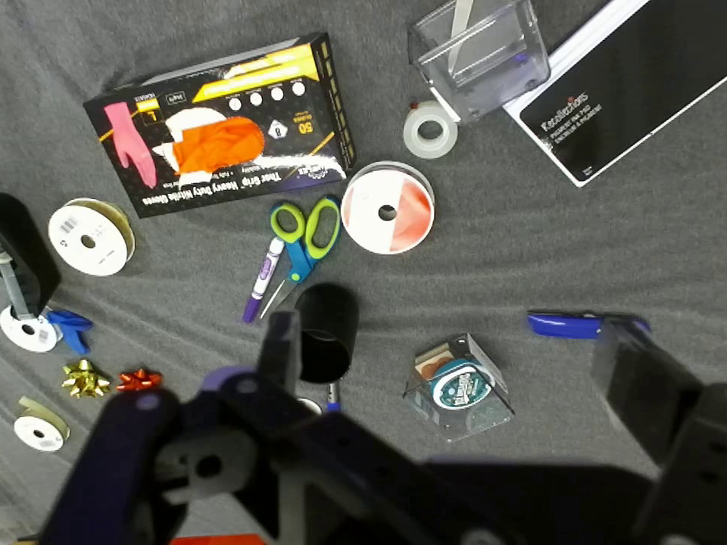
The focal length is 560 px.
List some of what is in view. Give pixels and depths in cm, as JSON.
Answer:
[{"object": "tape roll", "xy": [431, 150], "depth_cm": 57.4}, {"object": "black-and-white ink pad pack", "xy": [653, 84], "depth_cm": 51.6}, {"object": "container", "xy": [496, 68], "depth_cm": 46.2}, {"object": "black glove box", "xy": [212, 137], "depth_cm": 54.5}]

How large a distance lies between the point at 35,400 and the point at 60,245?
33.8 cm

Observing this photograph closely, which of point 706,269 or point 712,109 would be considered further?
point 706,269

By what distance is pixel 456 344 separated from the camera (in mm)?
705

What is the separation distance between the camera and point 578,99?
52.9cm

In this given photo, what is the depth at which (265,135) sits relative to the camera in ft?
1.769

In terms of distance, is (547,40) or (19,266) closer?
(547,40)

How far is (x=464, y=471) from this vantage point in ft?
0.312

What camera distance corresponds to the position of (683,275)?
0.632 metres

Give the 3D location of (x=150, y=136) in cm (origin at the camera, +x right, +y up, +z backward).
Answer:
(-21.5, 13.7, -55.5)

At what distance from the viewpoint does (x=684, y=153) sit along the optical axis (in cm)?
55.8

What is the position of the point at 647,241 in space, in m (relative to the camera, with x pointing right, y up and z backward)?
(0.310, 0.034, -0.615)

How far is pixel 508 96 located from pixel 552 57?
81mm

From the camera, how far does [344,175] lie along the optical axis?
0.554 metres

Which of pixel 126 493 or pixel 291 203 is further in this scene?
pixel 291 203

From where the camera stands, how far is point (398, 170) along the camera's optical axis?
1.913 feet

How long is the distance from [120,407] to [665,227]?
2.050ft

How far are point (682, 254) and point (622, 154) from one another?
15.1 cm
